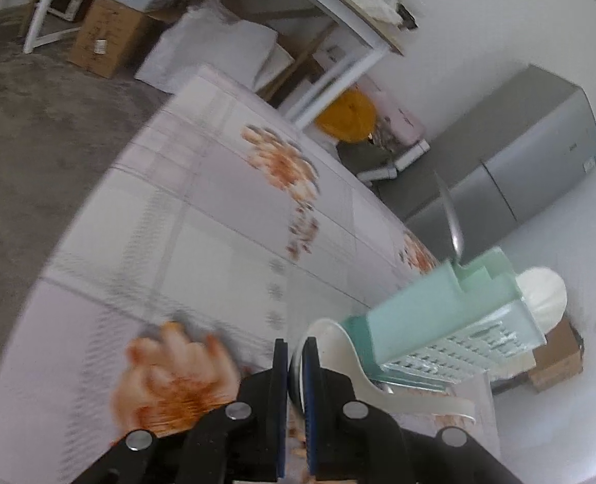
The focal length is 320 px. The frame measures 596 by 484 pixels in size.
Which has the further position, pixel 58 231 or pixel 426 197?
pixel 426 197

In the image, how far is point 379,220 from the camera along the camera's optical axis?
1.514 ft

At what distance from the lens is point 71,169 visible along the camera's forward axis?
678mm

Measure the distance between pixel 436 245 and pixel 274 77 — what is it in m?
1.426

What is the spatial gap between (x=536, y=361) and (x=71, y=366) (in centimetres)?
160.2

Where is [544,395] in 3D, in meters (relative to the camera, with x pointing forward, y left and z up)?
(1.101, -1.278, -0.737)

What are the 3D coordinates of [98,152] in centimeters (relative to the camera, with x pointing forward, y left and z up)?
(77.5, 58.0, 27.9)

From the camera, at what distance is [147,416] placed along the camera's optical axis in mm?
118

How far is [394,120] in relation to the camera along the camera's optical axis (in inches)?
71.04

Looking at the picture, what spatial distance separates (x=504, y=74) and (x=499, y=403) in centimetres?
214.3

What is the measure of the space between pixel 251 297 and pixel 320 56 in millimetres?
1837

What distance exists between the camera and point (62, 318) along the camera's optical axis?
11.6 cm

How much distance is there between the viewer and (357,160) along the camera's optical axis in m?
1.937

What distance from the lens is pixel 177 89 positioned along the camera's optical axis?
3.912ft

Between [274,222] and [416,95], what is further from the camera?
[416,95]

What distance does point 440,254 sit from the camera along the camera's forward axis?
2.012 m

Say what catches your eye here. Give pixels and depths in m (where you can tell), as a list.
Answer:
- white ceramic spoon [333,339]: 0.154 m
- table [187,247]: 0.196 m
- metal spoon [452,221]
- grey fridge [521,169]: 1.525 m

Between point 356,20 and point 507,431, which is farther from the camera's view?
point 507,431
